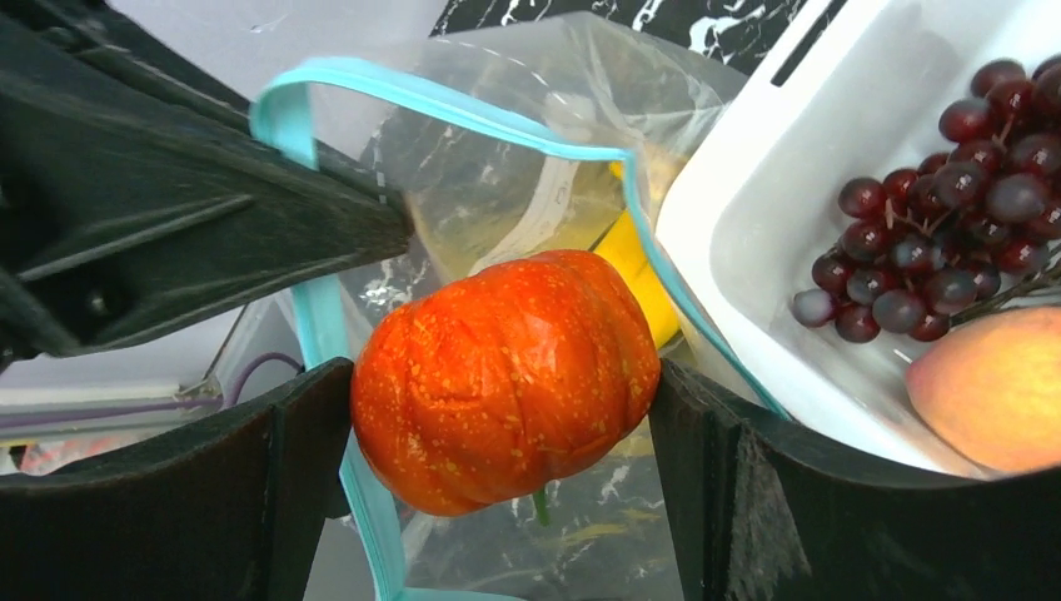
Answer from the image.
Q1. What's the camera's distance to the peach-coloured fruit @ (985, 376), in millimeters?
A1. It's about 217 millimeters away.

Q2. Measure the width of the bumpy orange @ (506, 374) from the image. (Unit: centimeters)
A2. About 4.7 centimeters.

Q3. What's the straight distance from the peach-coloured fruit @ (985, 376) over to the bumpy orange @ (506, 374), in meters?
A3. I get 0.219 meters.

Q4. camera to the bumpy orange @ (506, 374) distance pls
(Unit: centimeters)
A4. Depth: 10.7 centimeters.

